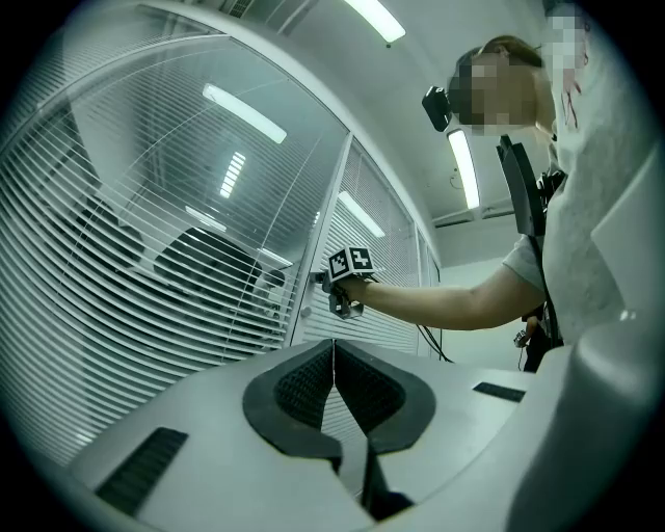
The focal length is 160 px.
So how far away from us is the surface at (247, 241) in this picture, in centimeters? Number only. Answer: 39.6
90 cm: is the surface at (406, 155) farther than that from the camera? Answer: Yes
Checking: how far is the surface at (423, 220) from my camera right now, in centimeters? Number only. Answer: 196.5
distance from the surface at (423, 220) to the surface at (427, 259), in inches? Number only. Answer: 26.4
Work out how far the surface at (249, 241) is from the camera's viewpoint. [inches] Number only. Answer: 15.7
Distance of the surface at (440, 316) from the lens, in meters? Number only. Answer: 0.249
